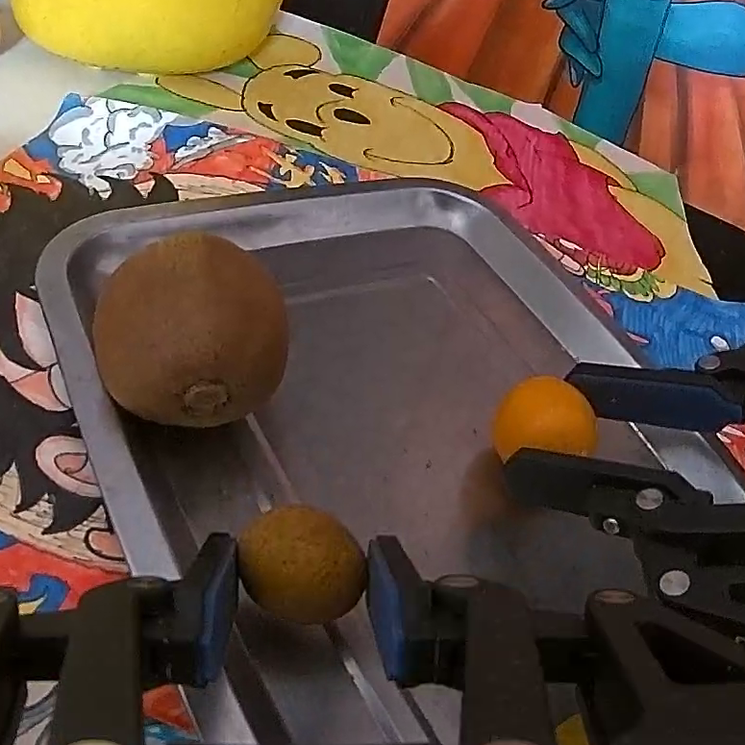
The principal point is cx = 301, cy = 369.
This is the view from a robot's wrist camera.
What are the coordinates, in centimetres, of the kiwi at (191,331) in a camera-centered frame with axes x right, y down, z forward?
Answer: (-2.9, -1.3, 18.5)
